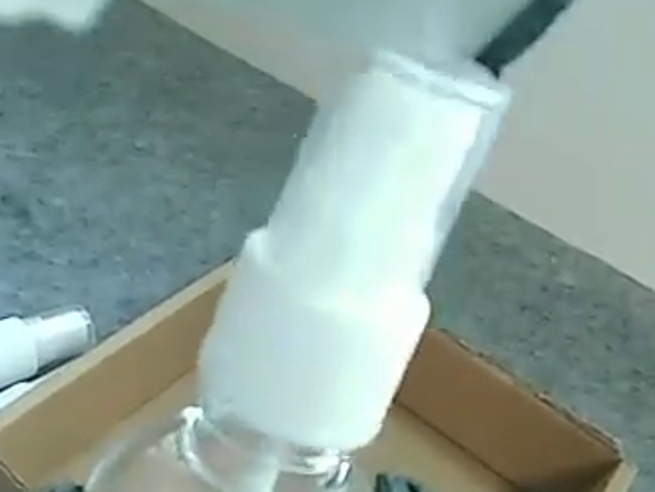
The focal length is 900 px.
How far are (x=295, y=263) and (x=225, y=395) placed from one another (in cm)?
1.9

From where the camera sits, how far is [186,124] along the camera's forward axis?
466 mm

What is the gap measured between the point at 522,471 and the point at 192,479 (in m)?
0.246

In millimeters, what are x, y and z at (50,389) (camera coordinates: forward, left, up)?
(256, 81, -42)

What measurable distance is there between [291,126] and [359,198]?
40.6cm

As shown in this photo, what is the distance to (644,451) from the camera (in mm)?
372

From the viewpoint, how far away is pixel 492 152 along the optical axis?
1.581 feet

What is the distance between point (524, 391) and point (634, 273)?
176mm

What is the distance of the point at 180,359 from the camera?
0.323 meters

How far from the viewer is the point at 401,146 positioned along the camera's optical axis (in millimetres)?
90

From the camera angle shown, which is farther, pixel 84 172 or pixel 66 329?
pixel 84 172

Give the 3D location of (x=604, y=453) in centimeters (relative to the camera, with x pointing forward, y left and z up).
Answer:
(31.0, -9.4, -7.1)

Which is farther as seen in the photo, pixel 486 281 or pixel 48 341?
pixel 486 281

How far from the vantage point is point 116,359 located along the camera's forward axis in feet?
0.919

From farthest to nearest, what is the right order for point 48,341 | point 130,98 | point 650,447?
point 130,98 > point 650,447 > point 48,341

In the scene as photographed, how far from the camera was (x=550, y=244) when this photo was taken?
1.551ft

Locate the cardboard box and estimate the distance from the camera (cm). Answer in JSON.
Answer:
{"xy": [518, 433], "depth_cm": 32.5}

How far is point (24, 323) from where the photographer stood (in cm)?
30.8
